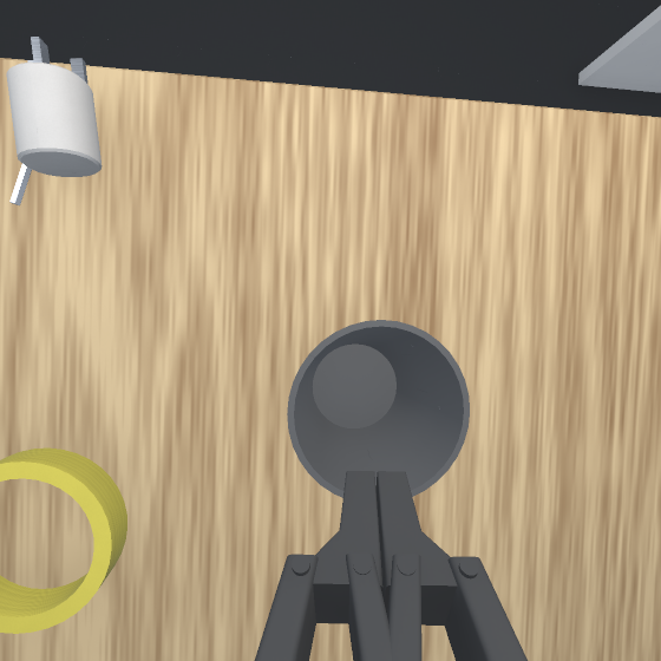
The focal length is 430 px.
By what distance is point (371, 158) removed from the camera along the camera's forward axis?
0.267 meters

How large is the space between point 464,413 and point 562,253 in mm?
153

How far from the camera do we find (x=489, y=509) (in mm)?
282

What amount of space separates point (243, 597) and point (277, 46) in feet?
3.935

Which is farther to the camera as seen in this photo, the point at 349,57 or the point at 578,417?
the point at 349,57

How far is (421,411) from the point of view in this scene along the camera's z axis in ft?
0.769

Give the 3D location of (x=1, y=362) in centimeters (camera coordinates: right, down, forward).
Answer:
(-19.2, 1.9, 24.9)

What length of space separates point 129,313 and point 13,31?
1.209 m

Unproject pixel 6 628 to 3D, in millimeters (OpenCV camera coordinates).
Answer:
(-175, 161, 231)

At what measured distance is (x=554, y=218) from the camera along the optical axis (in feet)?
0.920

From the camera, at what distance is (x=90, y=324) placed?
25.3cm

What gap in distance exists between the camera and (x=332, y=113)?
264 mm

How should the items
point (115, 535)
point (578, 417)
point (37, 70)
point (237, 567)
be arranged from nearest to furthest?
point (37, 70)
point (115, 535)
point (237, 567)
point (578, 417)

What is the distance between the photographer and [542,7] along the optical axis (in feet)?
3.747

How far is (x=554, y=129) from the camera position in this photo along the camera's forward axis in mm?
278

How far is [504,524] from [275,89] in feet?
1.034

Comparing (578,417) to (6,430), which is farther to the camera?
(578,417)

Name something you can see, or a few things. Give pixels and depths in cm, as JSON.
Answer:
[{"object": "charger", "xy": [53, 116], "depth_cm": 21.1}, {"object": "cup", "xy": [378, 406], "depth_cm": 26.8}]
